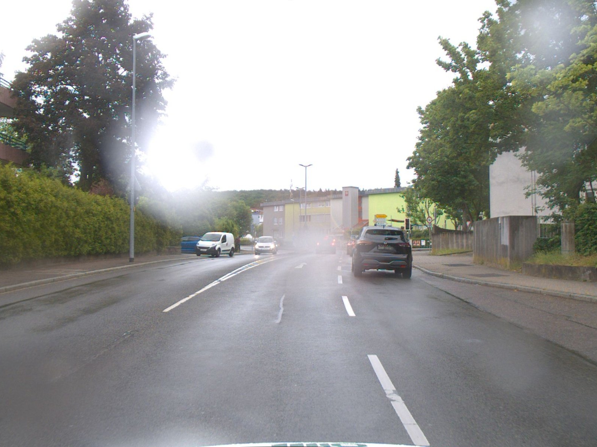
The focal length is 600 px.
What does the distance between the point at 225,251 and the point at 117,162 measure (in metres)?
13.0

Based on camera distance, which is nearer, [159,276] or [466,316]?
[466,316]

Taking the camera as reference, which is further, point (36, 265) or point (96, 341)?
point (36, 265)

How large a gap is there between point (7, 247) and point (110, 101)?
15.3 meters

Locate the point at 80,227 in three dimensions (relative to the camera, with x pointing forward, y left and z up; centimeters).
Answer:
(2574, 936, -17)

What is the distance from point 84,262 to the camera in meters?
26.4

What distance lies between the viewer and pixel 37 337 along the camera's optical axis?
27.4 ft

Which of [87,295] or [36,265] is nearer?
[87,295]

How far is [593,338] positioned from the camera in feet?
27.7

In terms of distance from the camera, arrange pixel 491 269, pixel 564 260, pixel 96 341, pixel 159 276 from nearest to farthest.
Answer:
pixel 96 341 → pixel 564 260 → pixel 159 276 → pixel 491 269

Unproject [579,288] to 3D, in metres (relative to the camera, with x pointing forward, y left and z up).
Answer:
(13.73, -6.35, -1.41)

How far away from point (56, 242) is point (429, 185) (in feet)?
101

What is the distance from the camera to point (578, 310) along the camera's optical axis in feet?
36.2

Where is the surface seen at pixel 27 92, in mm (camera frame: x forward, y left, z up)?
(31169, 14175, 6534)

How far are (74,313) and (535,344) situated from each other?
25.0ft

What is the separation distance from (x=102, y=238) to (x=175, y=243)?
15.1m

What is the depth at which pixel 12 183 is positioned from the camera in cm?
2046

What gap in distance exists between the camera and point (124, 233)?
31.4 metres

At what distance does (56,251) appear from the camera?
23864 millimetres

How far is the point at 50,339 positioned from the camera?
821 centimetres

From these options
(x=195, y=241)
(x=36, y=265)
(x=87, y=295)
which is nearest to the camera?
(x=87, y=295)

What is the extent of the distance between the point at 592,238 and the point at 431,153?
33348 millimetres

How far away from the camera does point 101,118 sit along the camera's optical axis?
33.0 m
